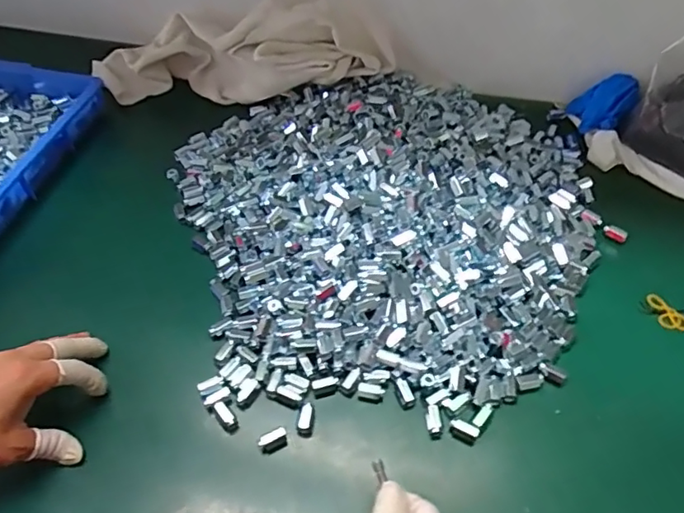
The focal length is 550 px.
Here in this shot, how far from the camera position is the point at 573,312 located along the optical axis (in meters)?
0.495

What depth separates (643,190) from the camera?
0.610 m

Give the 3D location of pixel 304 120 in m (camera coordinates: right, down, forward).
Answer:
(-0.044, -0.159, 0.639)

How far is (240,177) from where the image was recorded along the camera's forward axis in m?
0.583

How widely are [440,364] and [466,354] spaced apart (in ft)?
0.078

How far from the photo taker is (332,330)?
470 mm

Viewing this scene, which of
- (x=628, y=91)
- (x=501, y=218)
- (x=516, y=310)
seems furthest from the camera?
(x=628, y=91)

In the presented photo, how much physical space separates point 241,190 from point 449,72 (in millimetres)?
322

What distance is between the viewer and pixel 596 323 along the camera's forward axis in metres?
0.492

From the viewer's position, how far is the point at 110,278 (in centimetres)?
60.1

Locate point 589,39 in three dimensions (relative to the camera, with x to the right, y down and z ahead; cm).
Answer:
(27.7, -24.3, 61.6)

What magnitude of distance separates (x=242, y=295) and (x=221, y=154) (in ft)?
0.635

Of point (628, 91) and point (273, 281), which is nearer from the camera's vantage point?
point (273, 281)

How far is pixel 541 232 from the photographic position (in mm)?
541

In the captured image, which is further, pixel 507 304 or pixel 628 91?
pixel 628 91

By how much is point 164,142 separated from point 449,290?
0.387 m

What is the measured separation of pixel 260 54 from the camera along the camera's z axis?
24.73 inches

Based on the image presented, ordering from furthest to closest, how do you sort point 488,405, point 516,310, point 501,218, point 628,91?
point 628,91 → point 501,218 → point 516,310 → point 488,405

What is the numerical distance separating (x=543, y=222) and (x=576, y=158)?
0.126 m

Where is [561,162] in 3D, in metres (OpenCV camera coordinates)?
(0.242, -0.103, 0.611)

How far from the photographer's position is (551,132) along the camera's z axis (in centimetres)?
64.7

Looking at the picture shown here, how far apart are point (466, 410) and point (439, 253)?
0.455 feet

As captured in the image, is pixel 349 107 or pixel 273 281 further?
pixel 349 107
